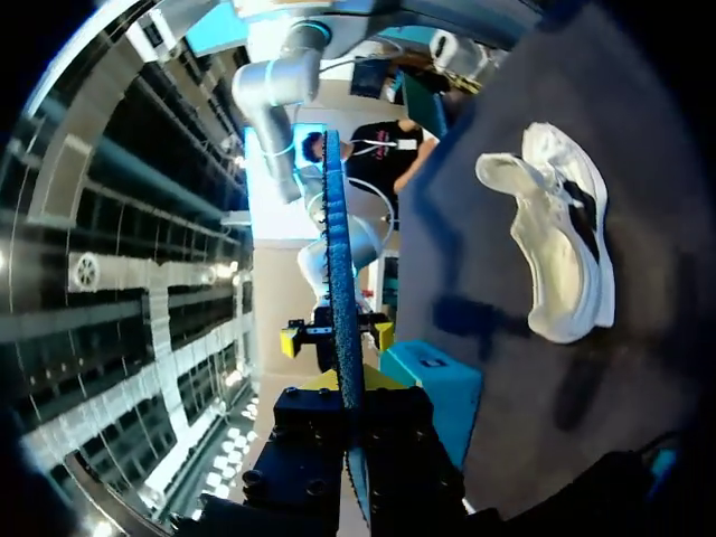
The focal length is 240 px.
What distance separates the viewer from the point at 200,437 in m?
3.677

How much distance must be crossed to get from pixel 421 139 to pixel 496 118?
3.403ft

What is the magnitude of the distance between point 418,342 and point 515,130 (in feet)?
2.124

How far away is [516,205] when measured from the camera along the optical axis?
333 mm

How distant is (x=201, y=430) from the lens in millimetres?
3810

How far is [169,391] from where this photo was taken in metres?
3.110

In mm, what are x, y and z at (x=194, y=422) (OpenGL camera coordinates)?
(-3699, -3396, -3648)

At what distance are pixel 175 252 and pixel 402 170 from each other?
15.607 ft

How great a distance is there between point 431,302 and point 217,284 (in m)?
6.123

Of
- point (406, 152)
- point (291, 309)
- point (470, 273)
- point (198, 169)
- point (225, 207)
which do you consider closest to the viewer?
point (470, 273)

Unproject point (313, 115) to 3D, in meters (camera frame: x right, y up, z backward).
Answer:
(-0.467, 1.750, -2.172)

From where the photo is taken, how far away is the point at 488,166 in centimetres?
19.1

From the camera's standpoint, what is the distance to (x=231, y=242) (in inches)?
227.54

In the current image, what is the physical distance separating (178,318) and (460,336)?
5.224 metres

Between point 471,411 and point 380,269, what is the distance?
1511 millimetres

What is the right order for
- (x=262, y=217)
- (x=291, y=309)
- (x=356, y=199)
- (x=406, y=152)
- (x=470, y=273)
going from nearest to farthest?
(x=470, y=273), (x=406, y=152), (x=262, y=217), (x=356, y=199), (x=291, y=309)

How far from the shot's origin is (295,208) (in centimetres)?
195.6

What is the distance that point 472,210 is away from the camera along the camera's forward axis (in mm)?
480

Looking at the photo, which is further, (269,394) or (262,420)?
(269,394)

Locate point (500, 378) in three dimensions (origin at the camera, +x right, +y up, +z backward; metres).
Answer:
(0.265, -0.193, -0.344)

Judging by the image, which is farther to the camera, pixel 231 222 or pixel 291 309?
pixel 231 222

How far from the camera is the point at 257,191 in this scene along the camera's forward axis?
182.4 centimetres

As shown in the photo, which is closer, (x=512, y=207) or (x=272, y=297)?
(x=512, y=207)
